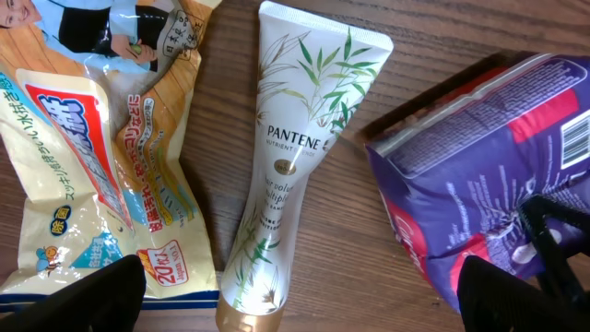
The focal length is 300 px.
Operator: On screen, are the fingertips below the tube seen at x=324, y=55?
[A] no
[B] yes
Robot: B
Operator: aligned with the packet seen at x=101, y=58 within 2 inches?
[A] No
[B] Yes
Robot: A
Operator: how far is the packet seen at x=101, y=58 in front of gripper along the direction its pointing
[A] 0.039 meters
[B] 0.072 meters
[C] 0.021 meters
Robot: B
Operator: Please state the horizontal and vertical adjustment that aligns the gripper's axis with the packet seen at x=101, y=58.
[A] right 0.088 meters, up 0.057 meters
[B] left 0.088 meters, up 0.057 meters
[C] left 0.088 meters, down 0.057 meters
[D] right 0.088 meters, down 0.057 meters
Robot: B
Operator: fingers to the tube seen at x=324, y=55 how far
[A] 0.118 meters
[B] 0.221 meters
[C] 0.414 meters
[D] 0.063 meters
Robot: A
